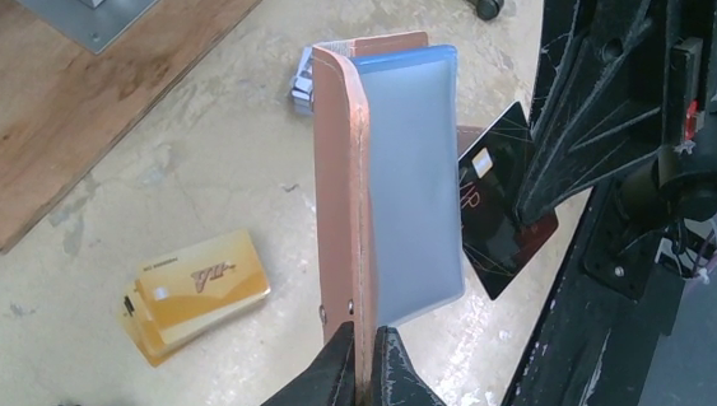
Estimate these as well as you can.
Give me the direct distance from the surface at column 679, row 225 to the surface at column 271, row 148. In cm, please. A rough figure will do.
41 cm.
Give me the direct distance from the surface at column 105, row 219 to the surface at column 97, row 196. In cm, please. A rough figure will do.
2 cm.
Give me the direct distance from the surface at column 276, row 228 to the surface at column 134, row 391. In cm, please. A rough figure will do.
17 cm.
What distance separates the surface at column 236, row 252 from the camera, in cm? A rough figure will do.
43 cm.
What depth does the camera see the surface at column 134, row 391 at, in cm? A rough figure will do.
41 cm.
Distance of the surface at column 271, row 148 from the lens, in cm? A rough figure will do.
50 cm.
